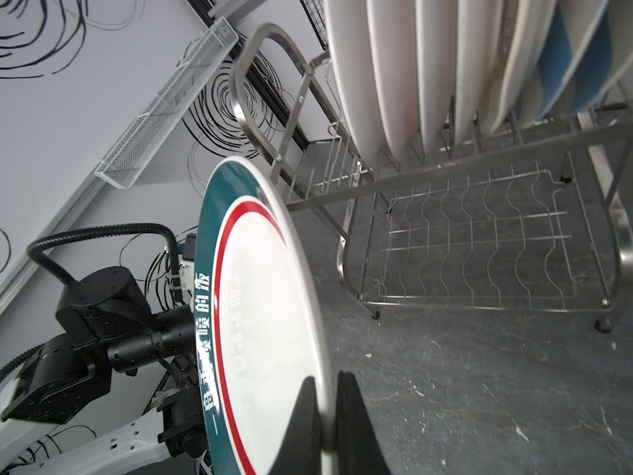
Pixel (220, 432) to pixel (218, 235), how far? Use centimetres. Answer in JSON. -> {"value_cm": 13.3}
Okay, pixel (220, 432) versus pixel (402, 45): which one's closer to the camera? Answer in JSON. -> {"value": "pixel (402, 45)"}
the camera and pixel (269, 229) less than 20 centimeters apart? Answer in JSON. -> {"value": true}
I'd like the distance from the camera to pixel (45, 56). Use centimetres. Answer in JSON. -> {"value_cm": 52.6}
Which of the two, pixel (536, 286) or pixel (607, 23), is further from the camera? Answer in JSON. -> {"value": "pixel (536, 286)"}
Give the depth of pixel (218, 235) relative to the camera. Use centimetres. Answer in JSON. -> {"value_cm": 19.6}
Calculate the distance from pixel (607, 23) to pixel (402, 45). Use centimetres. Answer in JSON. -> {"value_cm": 9.7}
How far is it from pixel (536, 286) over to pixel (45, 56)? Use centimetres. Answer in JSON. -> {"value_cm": 94.0}
